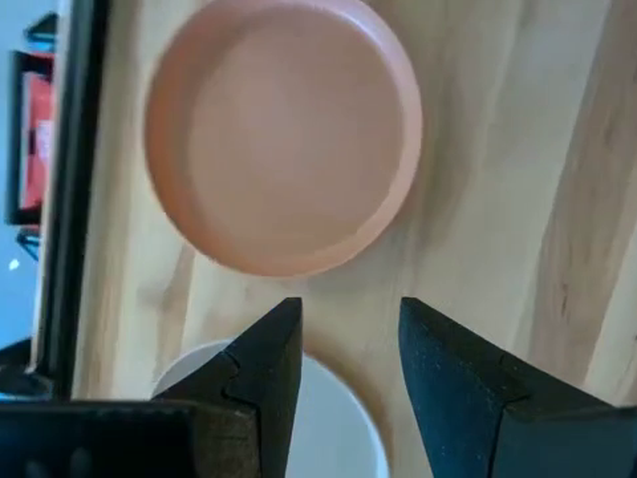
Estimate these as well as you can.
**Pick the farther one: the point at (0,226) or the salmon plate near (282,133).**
I think the point at (0,226).

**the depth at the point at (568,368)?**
Depth: 25.8 cm.

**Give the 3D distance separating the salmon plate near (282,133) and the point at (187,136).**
Looks like 6.9 cm.

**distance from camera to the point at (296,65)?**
Looks like 28.1 cm.

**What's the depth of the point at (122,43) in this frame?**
The camera is 31.2 cm from the point at (122,43).

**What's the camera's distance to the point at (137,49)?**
30.9 cm.

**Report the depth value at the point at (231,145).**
The point at (231,145) sits about 29.8 cm away.

